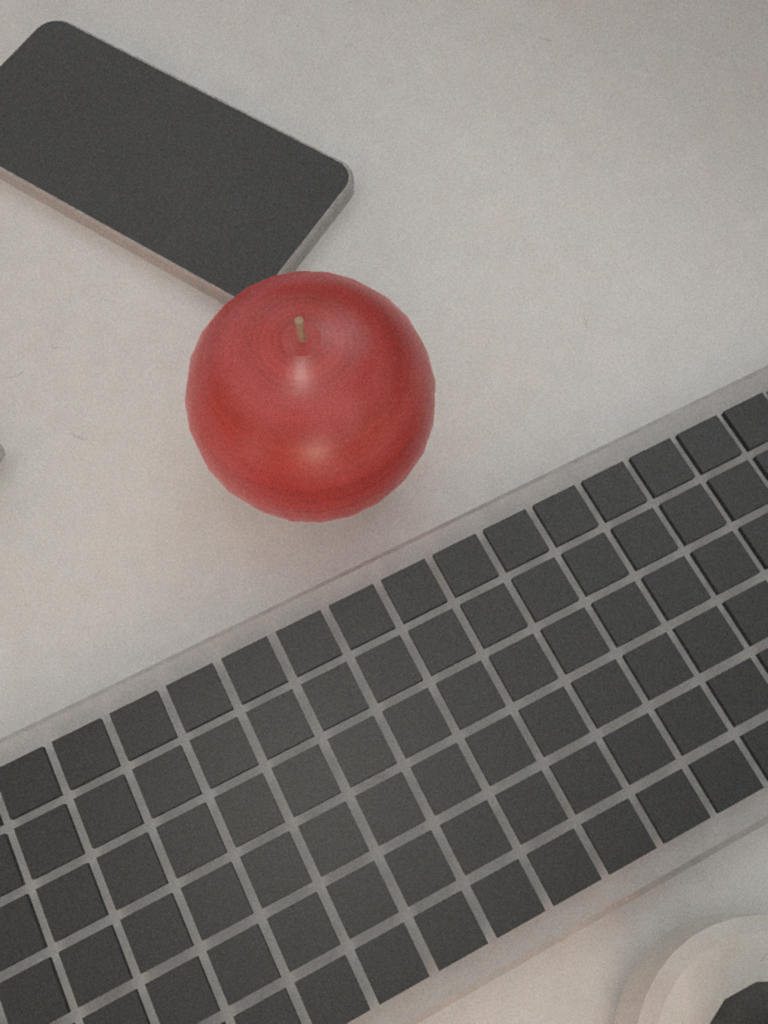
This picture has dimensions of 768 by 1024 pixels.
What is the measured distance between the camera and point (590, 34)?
42.9 centimetres

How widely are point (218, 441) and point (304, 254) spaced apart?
0.384 feet

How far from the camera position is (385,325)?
301 mm

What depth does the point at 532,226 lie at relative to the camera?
15.54 inches

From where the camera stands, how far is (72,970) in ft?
0.936

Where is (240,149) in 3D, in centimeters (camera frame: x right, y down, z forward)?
(-5.7, -14.4, 39.9)

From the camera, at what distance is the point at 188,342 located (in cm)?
37.7

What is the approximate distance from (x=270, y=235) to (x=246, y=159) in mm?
38

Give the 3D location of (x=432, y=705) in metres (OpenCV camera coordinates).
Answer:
(0.015, 0.060, 0.311)

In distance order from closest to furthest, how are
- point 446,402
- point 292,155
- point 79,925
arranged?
point 79,925, point 446,402, point 292,155

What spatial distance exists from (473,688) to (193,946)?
11.2cm

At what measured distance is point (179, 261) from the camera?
0.381 m

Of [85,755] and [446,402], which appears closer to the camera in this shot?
[85,755]

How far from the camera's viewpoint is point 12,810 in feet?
0.988

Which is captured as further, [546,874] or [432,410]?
[432,410]

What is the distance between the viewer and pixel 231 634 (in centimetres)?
32.3

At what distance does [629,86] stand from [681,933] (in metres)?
0.327
